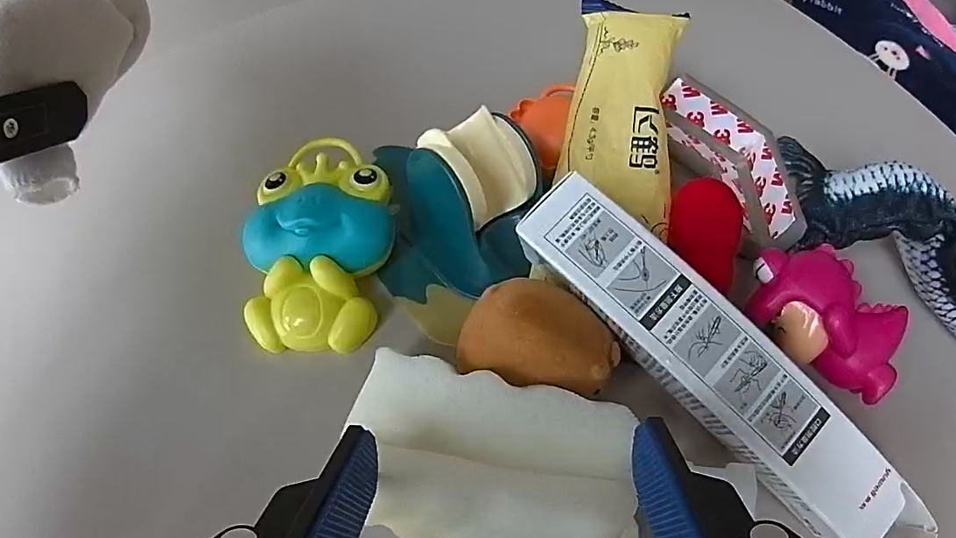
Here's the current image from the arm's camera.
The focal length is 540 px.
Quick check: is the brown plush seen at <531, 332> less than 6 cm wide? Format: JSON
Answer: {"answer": true}
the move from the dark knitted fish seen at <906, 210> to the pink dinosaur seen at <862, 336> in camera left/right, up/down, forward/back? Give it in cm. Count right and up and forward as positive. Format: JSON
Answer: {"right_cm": -3.5, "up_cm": -4.8, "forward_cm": -1.2}
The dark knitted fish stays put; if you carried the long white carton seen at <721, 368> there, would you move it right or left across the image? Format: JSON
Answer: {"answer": "right"}
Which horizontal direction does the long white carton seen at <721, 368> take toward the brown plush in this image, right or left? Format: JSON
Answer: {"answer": "left"}
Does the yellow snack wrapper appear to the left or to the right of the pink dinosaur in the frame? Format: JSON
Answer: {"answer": "left"}
